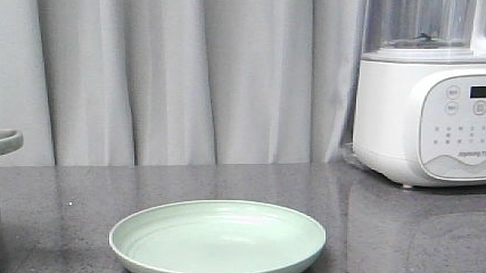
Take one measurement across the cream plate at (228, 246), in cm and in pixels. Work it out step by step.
True size ≈ 18.2 cm
Edge pixels: (112, 246), (322, 246)
Size in pixels = 322 - 112 = 210 px
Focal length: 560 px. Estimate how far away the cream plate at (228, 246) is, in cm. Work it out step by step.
Distance from the camera = focal length · true size / size in pixels = 560 · 18.2 / 210 = 48.5 cm
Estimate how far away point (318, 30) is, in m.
0.851
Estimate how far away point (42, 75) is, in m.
0.824
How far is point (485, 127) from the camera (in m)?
0.690
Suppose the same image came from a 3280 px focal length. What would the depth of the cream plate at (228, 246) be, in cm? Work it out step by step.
Distance from the camera = focal length · true size / size in pixels = 3280 · 18.2 / 210 = 284.3 cm
